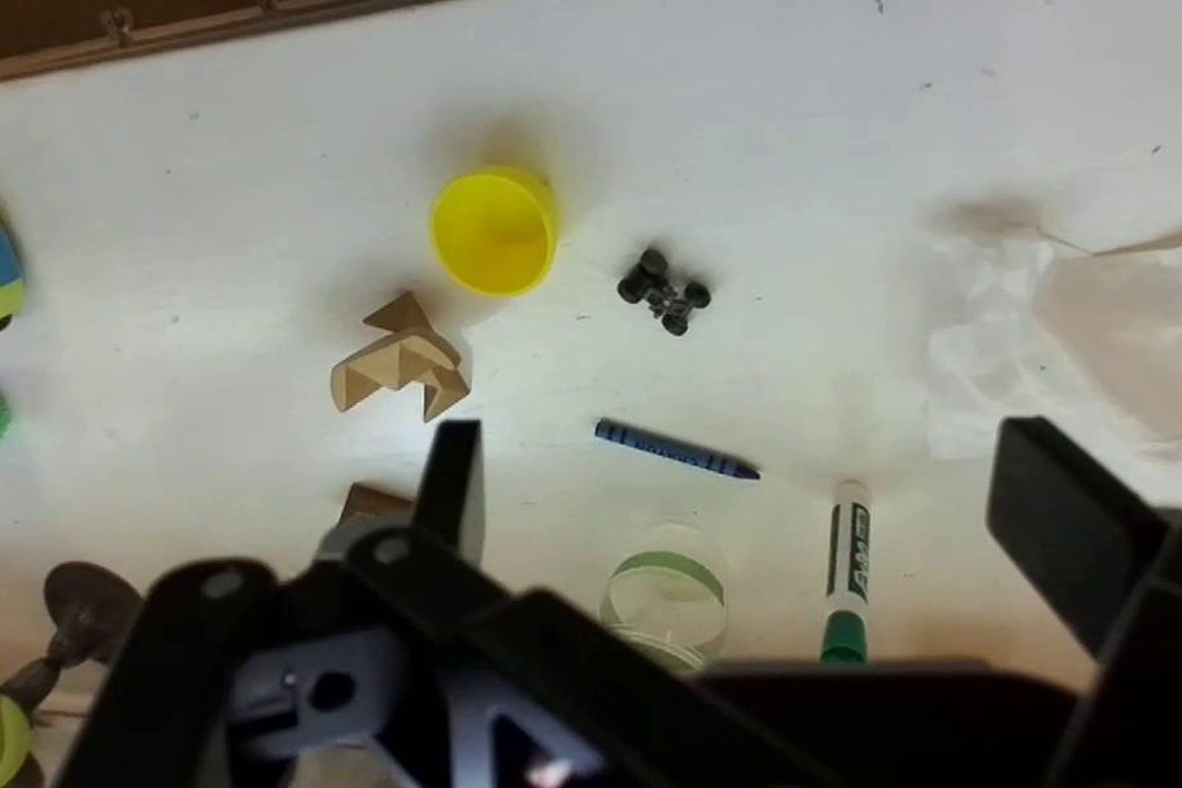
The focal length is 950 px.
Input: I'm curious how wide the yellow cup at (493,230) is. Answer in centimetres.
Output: 5.9cm
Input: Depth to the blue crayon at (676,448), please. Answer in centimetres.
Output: 49.4cm
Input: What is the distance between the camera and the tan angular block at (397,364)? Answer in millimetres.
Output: 465mm
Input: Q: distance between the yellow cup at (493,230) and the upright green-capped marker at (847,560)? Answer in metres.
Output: 0.218m
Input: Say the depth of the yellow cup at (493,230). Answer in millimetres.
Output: 437mm
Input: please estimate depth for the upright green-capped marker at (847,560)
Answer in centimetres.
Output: 42.4cm
